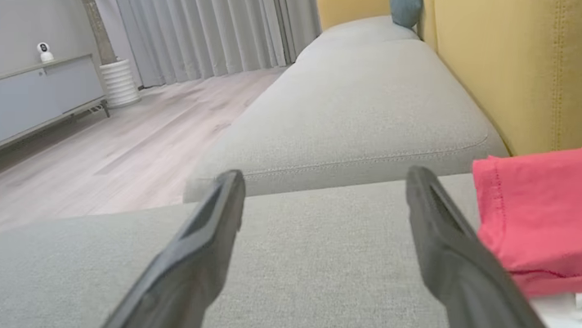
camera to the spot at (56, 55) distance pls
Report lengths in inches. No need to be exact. About 125 inches.
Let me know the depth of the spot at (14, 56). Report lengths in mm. It's roughly 2838 millimetres from the lens.
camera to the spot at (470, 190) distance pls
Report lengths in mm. It's about 391 millimetres away.
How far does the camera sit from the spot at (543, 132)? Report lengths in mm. Depth: 526 millimetres.
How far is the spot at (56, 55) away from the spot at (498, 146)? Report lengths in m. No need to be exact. 3.43 metres
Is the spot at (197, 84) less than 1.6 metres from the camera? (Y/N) N
